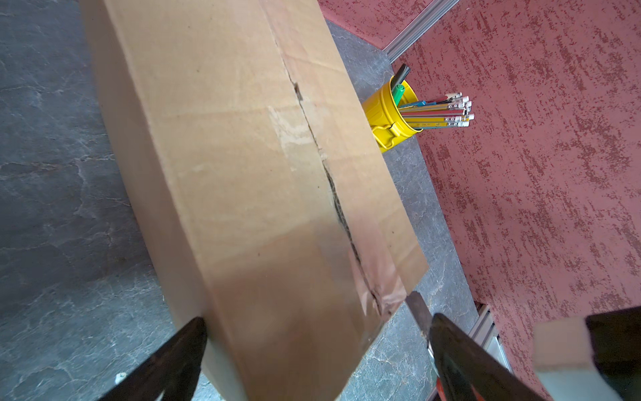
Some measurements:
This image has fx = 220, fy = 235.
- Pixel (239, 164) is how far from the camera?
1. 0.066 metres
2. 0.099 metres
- 2
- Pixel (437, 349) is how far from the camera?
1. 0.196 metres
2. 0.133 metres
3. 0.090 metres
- 3
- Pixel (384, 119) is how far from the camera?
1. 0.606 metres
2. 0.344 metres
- 2
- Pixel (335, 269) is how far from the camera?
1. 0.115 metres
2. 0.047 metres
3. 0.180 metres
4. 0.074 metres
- 1
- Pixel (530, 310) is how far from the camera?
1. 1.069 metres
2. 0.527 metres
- 2
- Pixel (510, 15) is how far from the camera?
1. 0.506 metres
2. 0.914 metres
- 1
